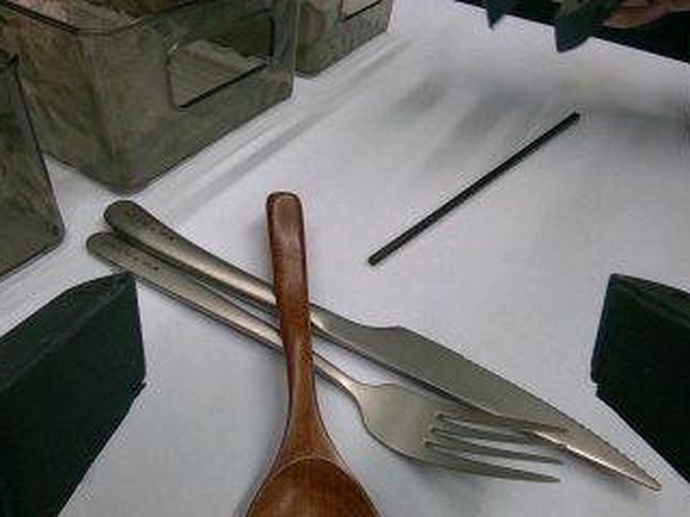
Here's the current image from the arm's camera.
(1) Depth of the surface at (673, 278) from the viewer? [meters] Leave out the unit.
Solution: 0.243
(2) Depth of the fork seen at (430, 421) from the viewer? [meters] Leave out the unit.
Solution: 0.161
(3) Depth of the surface at (128, 141) from the viewer? [meters] Leave out the unit.
Solution: 0.207
(4) Depth of the surface at (594, 26) from the viewer? [meters] Leave out the unit.
Solution: 0.236
(5) Depth of the surface at (158, 76) from the viewer? [meters] Leave out the unit.
Solution: 0.204
(6) Depth of the surface at (458, 72) from the viewer? [meters] Leave out the unit.
Solution: 0.391
(7) Looking at this photo, what's the depth of the surface at (59, 240)? [meters] Leave out the unit.
Solution: 0.195
